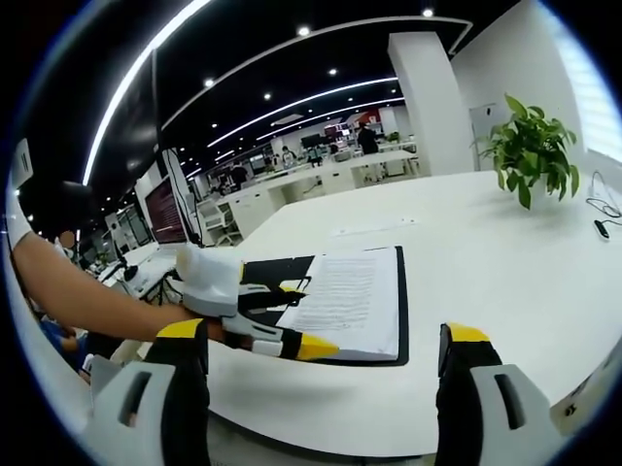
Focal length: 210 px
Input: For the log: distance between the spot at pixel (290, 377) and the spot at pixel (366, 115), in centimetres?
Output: 673.6 centimetres.
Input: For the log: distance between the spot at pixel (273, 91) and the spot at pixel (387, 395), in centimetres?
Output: 508.2 centimetres.
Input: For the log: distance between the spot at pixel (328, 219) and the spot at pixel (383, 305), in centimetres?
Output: 54.0 centimetres.
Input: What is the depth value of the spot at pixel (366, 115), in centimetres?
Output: 542.4 centimetres.
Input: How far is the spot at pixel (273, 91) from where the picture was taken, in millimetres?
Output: 3693 millimetres.
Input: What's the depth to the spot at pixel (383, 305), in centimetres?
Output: 32.1 centimetres.
